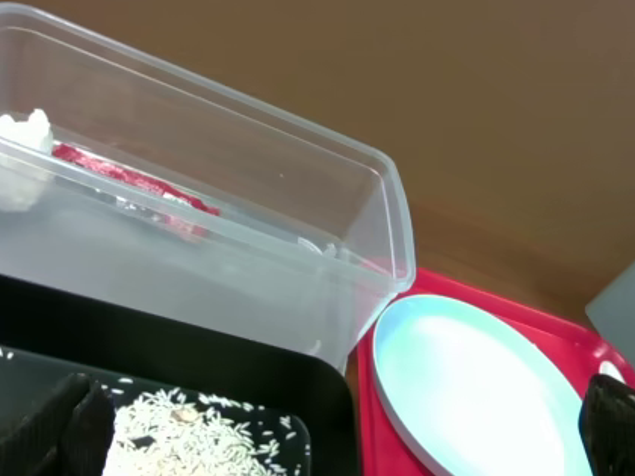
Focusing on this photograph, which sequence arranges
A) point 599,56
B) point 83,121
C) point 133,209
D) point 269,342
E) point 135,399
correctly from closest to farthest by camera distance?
point 133,209 → point 135,399 → point 269,342 → point 83,121 → point 599,56

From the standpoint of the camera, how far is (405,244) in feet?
0.980

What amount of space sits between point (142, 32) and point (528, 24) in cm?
42.5

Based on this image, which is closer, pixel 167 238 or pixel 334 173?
pixel 167 238

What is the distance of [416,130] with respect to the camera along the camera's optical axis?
0.596 meters

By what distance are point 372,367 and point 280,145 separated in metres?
0.191

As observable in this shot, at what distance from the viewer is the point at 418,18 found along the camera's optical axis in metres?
0.523

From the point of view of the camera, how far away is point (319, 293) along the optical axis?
270 mm

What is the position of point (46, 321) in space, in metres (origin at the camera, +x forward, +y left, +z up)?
(0.258, 0.137, -0.042)

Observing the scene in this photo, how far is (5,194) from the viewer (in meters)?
0.247

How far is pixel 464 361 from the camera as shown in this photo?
0.396 m

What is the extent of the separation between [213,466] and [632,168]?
627 millimetres

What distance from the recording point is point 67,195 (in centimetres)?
24.4

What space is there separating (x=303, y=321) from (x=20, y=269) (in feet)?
0.507

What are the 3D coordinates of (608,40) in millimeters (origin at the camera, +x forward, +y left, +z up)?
(528, -331, 225)

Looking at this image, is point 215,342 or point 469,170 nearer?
point 215,342

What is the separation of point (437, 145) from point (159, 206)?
0.442 m

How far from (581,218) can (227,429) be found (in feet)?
1.921

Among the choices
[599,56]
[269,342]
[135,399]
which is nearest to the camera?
[135,399]

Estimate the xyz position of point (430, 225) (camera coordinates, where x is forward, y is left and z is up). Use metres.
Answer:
(0.588, -0.137, 0.015)

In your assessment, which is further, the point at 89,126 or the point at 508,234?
the point at 508,234

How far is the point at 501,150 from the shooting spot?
60.7 cm

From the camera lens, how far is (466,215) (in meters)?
0.660
